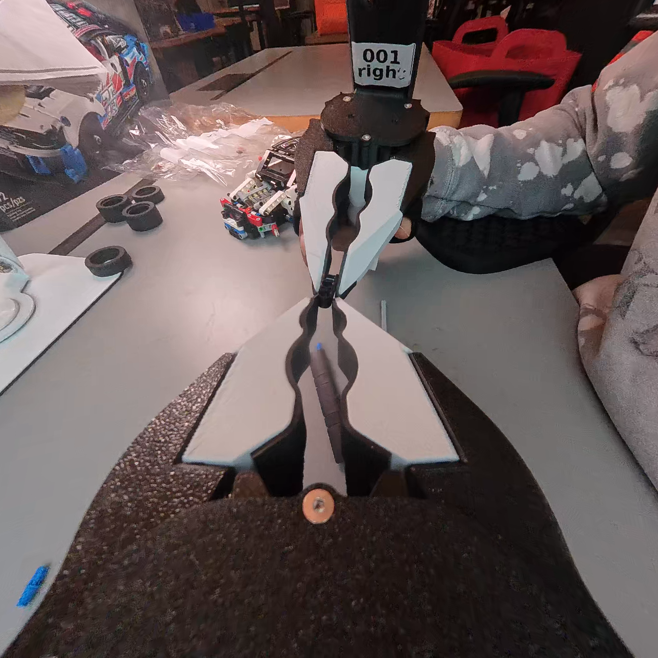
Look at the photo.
In this image, which is closer: the surface at <121, 469> or the surface at <592, 496>?
The surface at <121, 469>.
How far is the surface at <575, 160> from where the picture was taken?
276 mm.
Quick check: how far is the surface at <285, 196> from the surface at <472, 171>?
207 mm.
Guess how far the surface at <310, 290> is from the lens.
288 mm.
